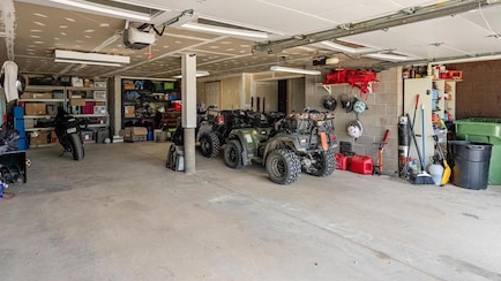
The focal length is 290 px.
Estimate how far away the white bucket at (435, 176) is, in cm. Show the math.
Endpoints: (436, 163), (436, 185)
Actual size ≈ 38.0 cm
Apparent size = 185 − 163 = 22 px
Depth = focal length × actual size / apparent size = 290 × 38.0 / 22 = 500.9 cm
